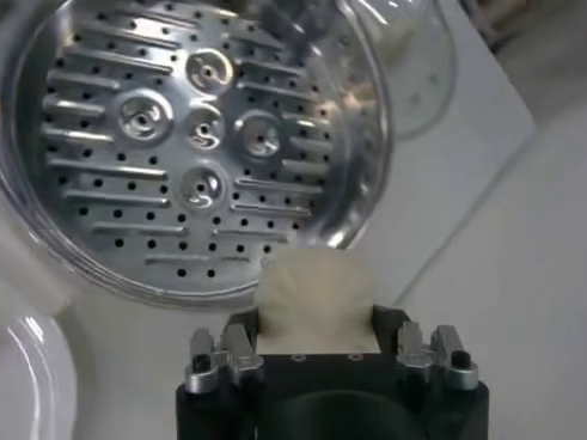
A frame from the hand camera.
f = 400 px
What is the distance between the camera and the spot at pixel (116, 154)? 32cm
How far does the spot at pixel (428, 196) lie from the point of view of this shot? 60cm
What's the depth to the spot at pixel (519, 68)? 103cm
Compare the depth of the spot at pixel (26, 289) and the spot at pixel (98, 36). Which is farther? the spot at pixel (98, 36)
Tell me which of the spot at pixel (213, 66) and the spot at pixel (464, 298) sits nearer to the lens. the spot at pixel (213, 66)
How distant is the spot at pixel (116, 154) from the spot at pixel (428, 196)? 45cm
